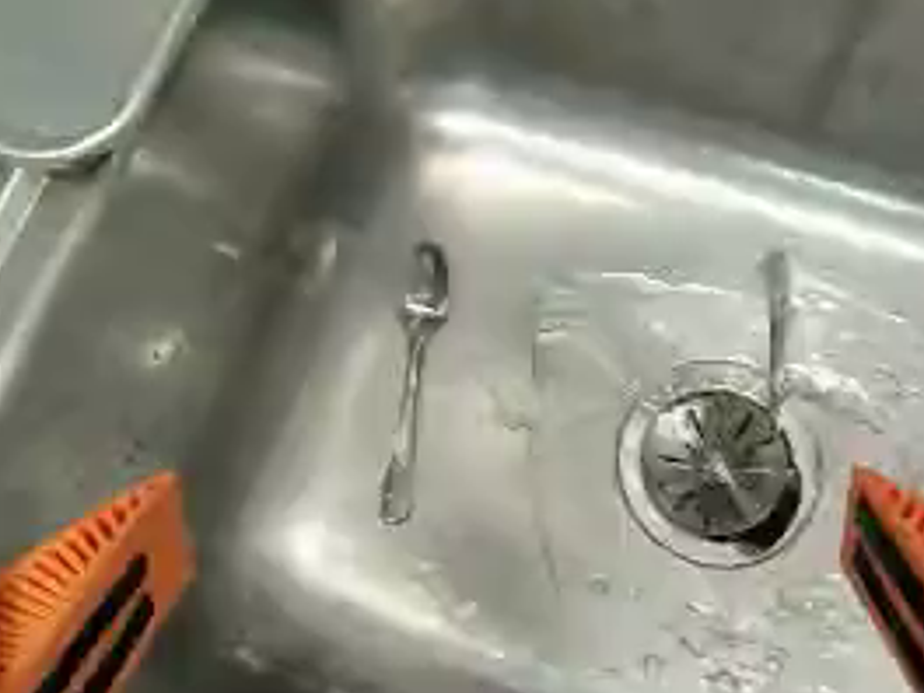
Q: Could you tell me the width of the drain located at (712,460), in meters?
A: Best guess: 0.098 m.
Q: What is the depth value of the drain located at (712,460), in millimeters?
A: I'd say 465 mm.
